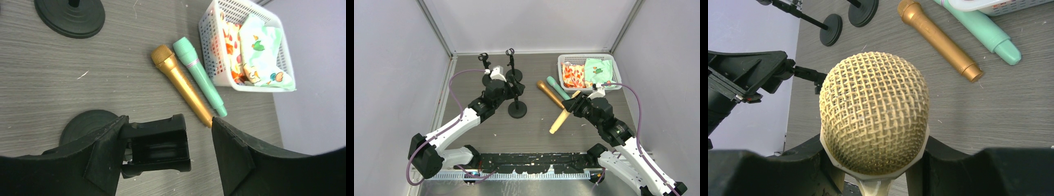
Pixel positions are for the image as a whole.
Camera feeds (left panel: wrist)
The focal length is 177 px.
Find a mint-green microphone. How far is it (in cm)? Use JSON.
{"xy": [200, 75], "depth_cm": 43.6}
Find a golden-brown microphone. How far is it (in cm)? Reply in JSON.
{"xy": [179, 82], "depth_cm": 39.5}
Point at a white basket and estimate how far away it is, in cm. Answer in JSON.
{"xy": [206, 44], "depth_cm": 47.0}
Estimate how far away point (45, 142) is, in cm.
26.4
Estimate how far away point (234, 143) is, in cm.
9.6
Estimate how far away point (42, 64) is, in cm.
28.0
